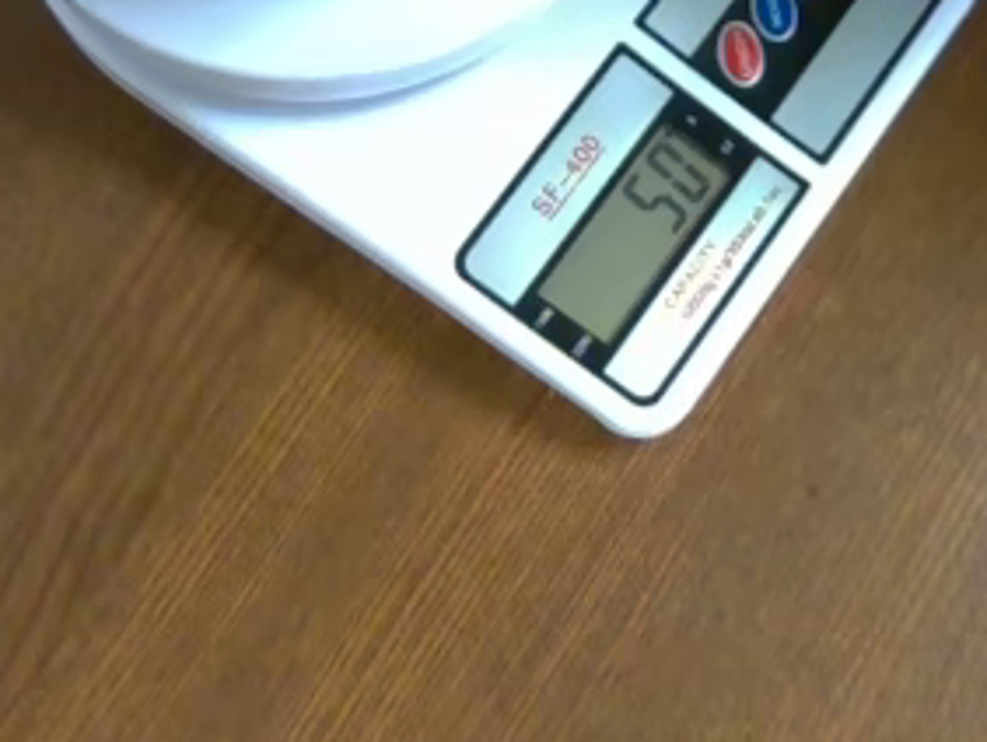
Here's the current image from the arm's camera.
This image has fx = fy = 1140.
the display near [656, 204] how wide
2.0 cm
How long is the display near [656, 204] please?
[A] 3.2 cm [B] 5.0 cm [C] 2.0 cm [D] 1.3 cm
[B]
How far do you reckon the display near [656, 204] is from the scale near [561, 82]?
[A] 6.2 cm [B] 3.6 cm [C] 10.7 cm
[B]
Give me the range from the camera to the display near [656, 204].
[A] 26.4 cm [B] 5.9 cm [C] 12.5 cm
[A]
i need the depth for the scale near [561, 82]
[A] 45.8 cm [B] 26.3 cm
[B]
